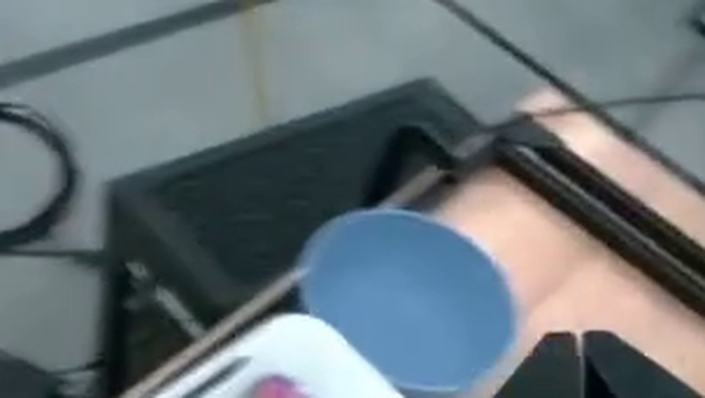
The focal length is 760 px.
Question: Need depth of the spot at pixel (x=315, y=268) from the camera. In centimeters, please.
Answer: 50.8

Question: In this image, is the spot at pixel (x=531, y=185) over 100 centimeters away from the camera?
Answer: No

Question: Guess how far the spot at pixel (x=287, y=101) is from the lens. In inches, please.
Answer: 82.5

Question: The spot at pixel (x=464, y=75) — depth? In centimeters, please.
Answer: 243.2

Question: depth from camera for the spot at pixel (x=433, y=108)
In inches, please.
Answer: 49.4

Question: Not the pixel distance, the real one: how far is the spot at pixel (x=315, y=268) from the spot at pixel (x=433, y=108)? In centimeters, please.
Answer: 78.8

